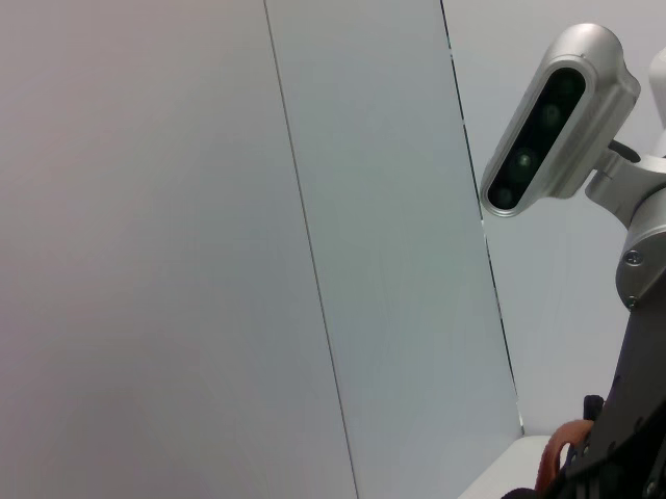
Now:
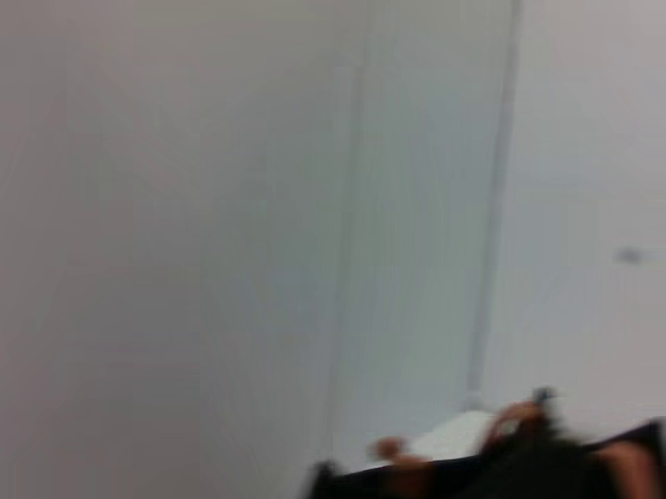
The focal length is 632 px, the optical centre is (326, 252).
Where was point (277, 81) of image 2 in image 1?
[142, 145]
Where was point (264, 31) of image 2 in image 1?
[114, 93]
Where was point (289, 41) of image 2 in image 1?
[148, 99]
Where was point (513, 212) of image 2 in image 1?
[450, 237]
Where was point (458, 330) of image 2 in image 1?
[419, 375]
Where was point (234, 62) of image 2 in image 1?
[82, 133]
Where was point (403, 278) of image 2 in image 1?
[343, 333]
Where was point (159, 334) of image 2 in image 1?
[41, 473]
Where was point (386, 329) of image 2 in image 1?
[336, 394]
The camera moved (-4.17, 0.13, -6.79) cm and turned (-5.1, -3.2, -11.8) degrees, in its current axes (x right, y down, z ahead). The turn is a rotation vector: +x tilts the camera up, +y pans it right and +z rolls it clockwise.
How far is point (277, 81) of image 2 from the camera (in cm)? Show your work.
In image 1: (142, 145)
Lens distortion: small
Corrected for the turn = (142, 145) rotated by (5.1, 3.2, 11.8) degrees = (208, 56)
Disparity in x = 208 - 277 = -69 px
Pixels from centre = 208 - 326 = -118 px
Depth = (focal length · move right - pixels from centre · move ahead) / disparity = (632 · (-4.17) - (-118) · (-6.79)) / (-69) = (-2635.44 - 801.22) / (-69) = -3436.66 / (-69) = 49.8 cm
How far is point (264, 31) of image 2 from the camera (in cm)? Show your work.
In image 1: (114, 93)
Lens distortion: small
Corrected for the turn = (114, 93) rotated by (5.1, 3.2, 11.8) degrees = (190, -2)
Disparity in x = 190 - 264 = -74 px
Pixels from centre = 190 - 326 = -136 px
Depth = (focal length · move right - pixels from centre · move ahead) / disparity = (632 · (-4.17) - (-136) · (-6.79)) / (-74) = (-2635.44 - 923.44) / (-74) = -3558.88 / (-74) = 48.1 cm
